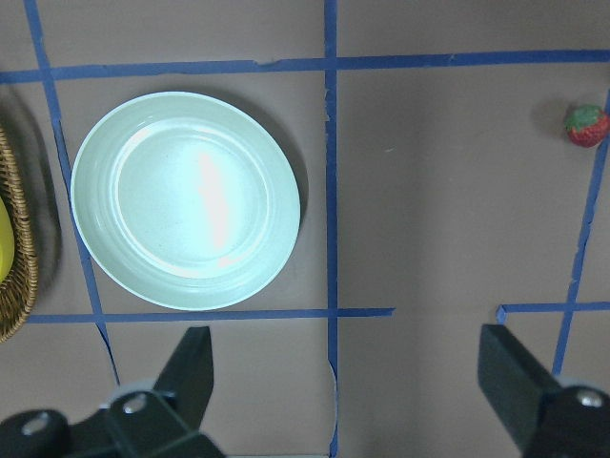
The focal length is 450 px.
Query: Need depth of the strawberry from the camera. I need it in cm.
Result: approx. 35.5 cm
Query: Need depth of the plate at (185,193) from the camera. I need it in cm.
Result: approx. 39.9 cm
Query: From the wrist camera, does the strawberry show up left or right of the gripper?
Result: right
Query: how much do we translate the arm in the plane perpendicular to the gripper's axis to target the plate at (185,193)
I need it in cm.
Result: left 13.1 cm; up 1.9 cm
